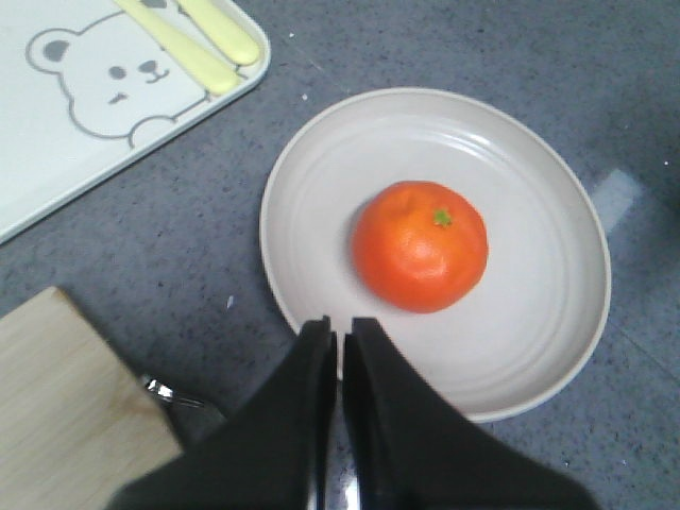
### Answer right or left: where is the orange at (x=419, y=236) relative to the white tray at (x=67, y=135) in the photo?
right

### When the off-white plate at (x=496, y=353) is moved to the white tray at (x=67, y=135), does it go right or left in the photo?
left

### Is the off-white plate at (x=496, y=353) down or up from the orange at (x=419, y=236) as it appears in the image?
down

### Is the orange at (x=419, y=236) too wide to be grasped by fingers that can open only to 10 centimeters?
No

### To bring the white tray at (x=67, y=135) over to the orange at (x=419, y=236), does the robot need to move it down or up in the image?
down

